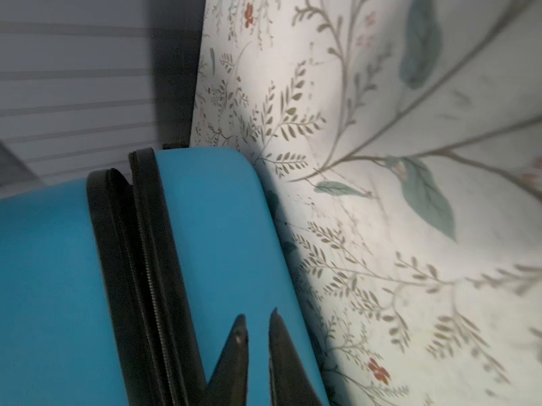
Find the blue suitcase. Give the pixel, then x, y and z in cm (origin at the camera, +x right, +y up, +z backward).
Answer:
(26, 281), at (-13.7, -4.1, -12.0)

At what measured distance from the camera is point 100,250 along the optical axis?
0.426 feet

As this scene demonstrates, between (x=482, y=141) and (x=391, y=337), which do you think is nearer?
(x=482, y=141)

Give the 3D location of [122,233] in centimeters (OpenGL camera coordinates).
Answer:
(-9.1, -1.8, -13.4)

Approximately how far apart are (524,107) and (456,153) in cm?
2.0

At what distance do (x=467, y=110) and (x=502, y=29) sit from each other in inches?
0.83

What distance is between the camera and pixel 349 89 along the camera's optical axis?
115mm

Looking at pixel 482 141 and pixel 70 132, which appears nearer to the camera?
pixel 482 141

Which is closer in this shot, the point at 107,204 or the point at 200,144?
the point at 107,204

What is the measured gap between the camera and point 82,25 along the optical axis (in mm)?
236

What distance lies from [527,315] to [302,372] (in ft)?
0.257

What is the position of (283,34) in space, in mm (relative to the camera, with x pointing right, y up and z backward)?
(7, 101, -144)

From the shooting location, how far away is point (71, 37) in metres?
0.240

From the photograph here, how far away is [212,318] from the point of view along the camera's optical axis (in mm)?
137

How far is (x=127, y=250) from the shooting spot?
0.434ft

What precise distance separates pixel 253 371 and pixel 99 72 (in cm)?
37.1

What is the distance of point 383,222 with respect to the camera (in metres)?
0.118

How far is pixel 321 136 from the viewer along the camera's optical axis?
5.48 inches
